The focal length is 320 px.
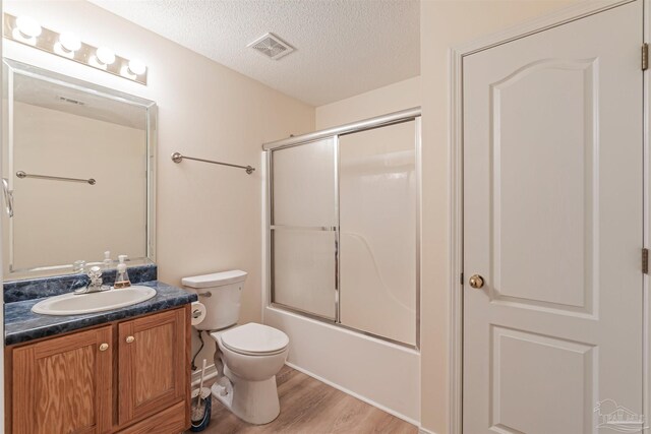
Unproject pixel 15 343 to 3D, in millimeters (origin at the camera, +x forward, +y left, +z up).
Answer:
(1201, 1147, -467)

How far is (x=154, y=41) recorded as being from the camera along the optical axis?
6.94 feet

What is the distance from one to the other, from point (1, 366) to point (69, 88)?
1.76 metres

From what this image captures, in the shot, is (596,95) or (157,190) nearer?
(596,95)

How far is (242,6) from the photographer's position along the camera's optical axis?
1861 millimetres

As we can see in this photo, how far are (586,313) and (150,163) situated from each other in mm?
2429

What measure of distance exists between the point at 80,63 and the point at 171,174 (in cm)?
76

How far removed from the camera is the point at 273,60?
243 cm

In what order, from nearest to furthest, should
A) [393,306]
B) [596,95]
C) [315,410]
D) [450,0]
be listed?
1. [596,95]
2. [450,0]
3. [315,410]
4. [393,306]

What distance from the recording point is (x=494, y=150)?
1.51 meters

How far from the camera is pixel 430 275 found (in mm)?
1705

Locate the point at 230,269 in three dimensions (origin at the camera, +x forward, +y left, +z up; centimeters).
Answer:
(255, 75, -42)

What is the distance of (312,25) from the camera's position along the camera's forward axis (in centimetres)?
203

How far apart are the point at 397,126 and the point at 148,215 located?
185cm

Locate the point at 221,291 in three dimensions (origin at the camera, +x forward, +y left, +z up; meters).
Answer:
(2.24, 0.72, -0.51)

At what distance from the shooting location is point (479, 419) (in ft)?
5.10

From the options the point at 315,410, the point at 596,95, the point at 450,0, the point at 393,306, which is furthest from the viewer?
the point at 393,306

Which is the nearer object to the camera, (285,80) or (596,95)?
(596,95)

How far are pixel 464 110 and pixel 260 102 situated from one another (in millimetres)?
1809

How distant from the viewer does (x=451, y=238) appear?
5.30 ft

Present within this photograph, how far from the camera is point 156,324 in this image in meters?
1.58

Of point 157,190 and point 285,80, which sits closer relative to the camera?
point 157,190

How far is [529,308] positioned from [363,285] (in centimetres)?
126
